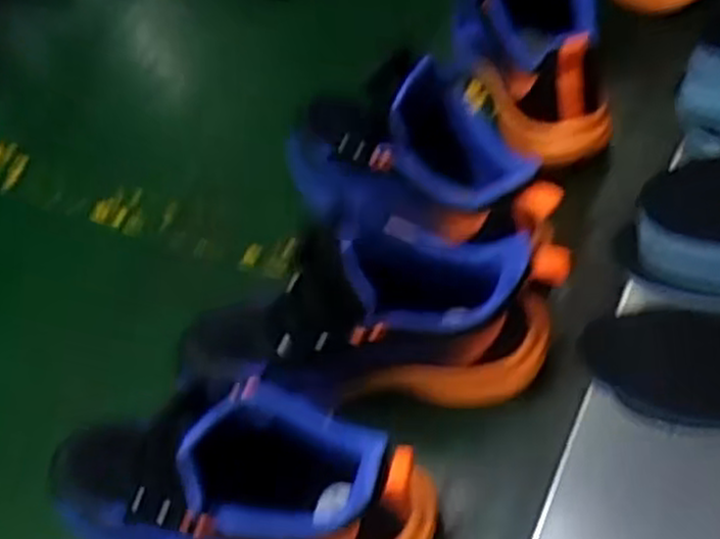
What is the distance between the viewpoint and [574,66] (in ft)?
1.895

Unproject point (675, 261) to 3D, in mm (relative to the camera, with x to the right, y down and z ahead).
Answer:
(205, -5, 520)

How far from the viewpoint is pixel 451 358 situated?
0.517 m

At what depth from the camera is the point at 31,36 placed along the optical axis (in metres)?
1.159

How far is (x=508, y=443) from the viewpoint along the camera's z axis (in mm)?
530

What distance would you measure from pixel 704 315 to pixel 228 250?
0.388 metres

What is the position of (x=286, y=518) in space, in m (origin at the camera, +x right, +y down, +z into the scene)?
(-0.038, 0.131, 0.425)

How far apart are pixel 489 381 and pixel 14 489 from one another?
34.6cm

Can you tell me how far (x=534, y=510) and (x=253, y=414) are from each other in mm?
188

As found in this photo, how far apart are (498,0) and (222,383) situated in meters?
0.370

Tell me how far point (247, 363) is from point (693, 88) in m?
0.364

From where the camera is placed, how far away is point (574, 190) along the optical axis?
25.45 inches

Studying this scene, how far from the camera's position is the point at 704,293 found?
1.731ft

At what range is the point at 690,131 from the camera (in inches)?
24.47

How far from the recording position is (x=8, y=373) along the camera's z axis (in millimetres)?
627

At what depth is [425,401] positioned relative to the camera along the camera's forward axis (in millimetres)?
541

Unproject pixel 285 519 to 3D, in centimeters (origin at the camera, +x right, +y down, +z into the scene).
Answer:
(-3.9, 13.2, 42.5)
